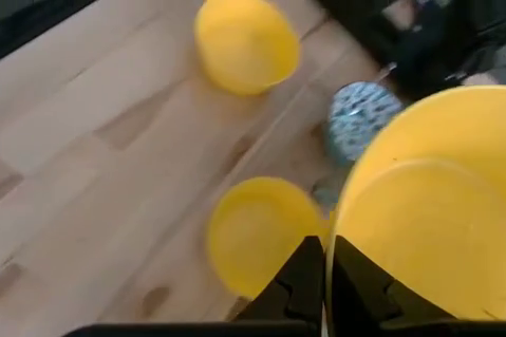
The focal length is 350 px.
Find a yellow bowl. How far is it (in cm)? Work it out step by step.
Position in the image: (246, 36)
Edges: (198, 47), (298, 47)
Span in the image = 298 - 198 = 100 px
Physical span ≈ 11.8 cm
Distance from the camera = focal length * physical span / span in the image = 350 * 11.8 / 100 = 41.3 cm
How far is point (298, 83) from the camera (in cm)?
45.5
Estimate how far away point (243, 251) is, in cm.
35.8
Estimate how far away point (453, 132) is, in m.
0.130
